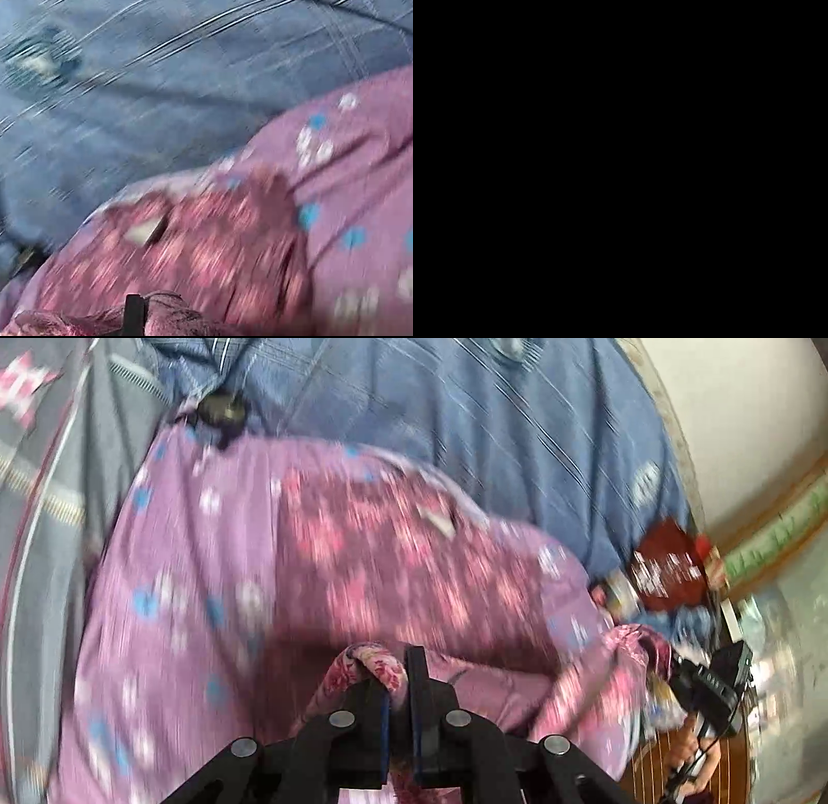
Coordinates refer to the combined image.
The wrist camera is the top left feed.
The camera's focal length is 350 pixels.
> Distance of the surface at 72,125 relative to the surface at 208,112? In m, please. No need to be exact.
0.21m or so.
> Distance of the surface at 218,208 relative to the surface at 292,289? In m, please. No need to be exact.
0.15m or so.
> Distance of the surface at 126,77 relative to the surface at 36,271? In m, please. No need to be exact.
0.42m or so.
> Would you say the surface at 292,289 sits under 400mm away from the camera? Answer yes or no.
yes
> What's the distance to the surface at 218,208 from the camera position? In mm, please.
I'd estimate 402mm.
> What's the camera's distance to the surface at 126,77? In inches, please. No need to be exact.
Roughly 18in.
